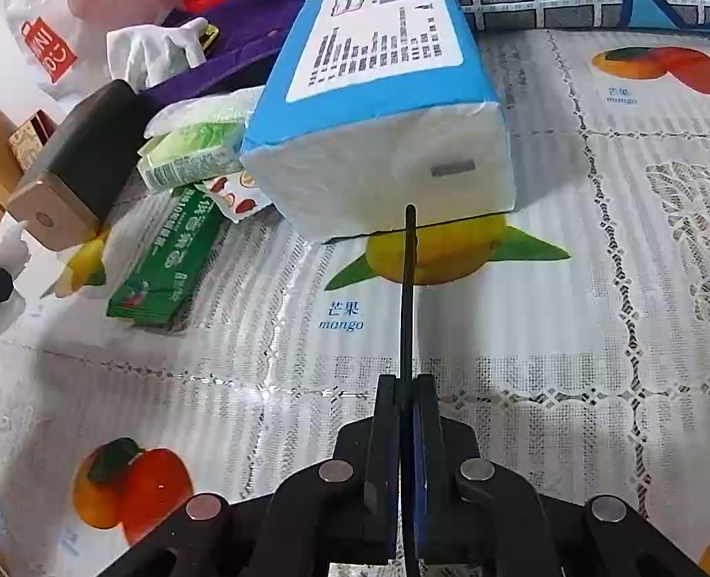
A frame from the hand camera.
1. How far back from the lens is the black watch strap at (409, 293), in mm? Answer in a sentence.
The black watch strap at (409, 293) has a depth from the camera of 132 mm.
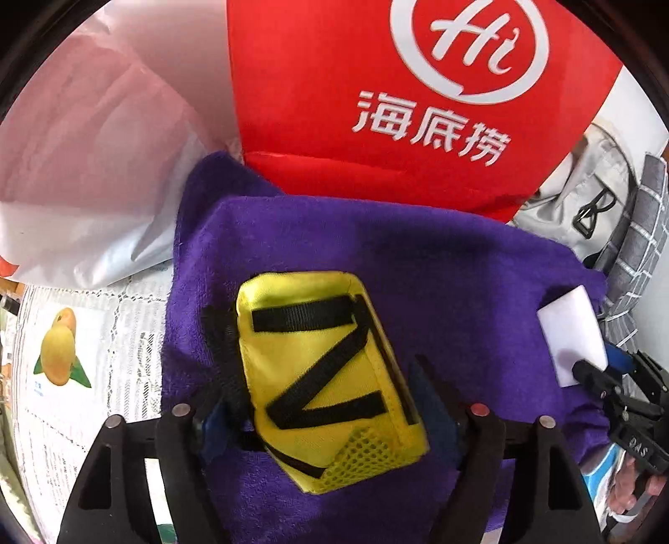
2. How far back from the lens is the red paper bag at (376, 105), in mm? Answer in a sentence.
The red paper bag at (376, 105) has a depth from the camera of 105 mm.
